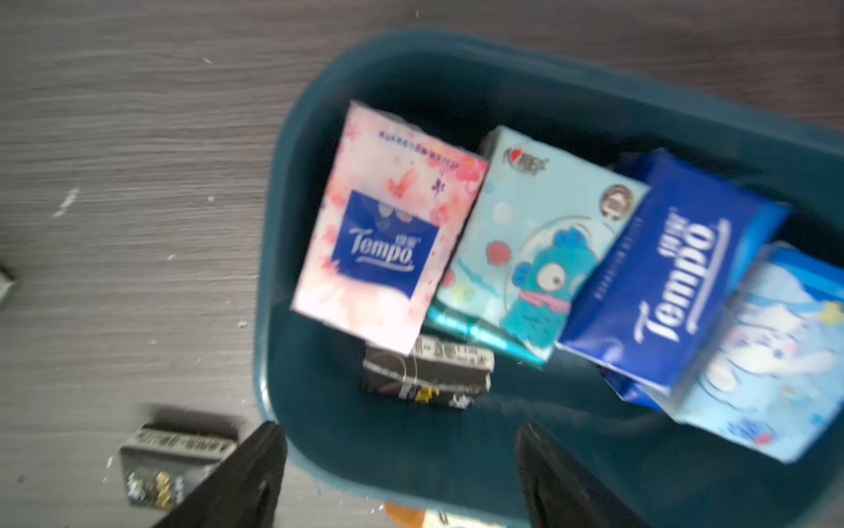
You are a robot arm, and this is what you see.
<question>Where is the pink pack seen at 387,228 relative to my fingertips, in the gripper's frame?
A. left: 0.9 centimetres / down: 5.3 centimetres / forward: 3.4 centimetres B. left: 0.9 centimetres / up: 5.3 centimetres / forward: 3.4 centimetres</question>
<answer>B.</answer>
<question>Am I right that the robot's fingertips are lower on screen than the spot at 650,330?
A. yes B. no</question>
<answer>A.</answer>
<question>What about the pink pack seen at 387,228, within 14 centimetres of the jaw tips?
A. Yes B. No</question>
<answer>A.</answer>
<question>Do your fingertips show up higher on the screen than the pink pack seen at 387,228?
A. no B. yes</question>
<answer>A.</answer>
